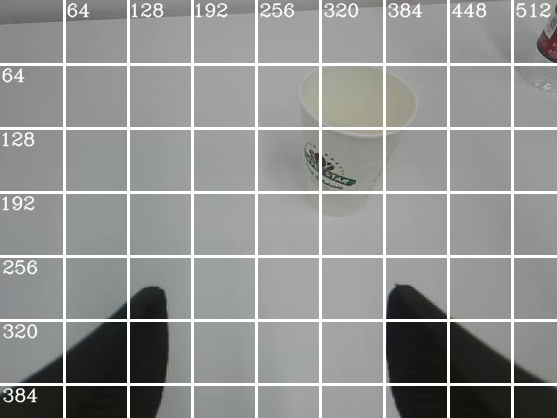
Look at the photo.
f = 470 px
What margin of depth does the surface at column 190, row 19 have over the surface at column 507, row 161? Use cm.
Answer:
13.5 cm
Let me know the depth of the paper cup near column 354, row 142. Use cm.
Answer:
34.0 cm
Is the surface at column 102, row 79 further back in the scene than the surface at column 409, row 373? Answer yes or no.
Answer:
yes
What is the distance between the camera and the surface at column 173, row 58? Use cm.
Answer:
56.9 cm
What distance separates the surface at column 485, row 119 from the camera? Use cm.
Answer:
52.2 cm
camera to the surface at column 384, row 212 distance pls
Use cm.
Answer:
44.1 cm
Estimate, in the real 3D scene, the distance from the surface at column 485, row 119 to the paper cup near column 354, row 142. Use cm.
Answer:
25.5 cm
